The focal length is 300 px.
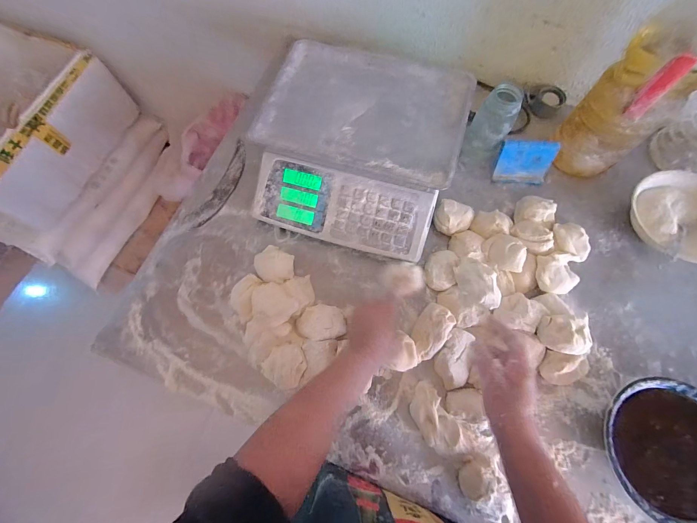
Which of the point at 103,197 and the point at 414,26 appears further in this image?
the point at 103,197

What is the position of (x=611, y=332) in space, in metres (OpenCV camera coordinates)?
(0.429, 0.116, 0.485)

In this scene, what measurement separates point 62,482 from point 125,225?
1091 millimetres

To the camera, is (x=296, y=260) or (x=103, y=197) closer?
(x=296, y=260)

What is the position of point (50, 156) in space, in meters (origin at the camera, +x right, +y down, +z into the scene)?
(-1.012, -0.358, 1.011)

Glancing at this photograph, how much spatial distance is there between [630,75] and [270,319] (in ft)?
2.073

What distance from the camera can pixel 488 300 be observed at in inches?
17.76

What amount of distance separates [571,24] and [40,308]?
7.157 ft

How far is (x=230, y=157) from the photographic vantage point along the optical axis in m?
0.619

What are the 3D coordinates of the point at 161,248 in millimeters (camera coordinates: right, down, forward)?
(-349, -24, 558)

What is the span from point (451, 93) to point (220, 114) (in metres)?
0.805

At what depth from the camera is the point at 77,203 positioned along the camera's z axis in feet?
3.789

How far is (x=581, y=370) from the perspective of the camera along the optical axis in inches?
17.52

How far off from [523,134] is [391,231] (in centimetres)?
39.2

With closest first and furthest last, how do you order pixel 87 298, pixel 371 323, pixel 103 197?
pixel 371 323
pixel 103 197
pixel 87 298

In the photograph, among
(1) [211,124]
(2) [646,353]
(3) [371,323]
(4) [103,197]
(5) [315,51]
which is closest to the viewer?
(3) [371,323]

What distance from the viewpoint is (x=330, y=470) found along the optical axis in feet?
1.362

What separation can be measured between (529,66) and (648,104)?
25.2cm

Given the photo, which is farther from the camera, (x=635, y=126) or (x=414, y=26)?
(x=414, y=26)

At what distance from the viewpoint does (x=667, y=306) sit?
486mm

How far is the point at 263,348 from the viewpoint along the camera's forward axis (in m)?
0.473

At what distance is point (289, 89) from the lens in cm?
53.3

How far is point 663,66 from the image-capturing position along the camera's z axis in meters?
0.390
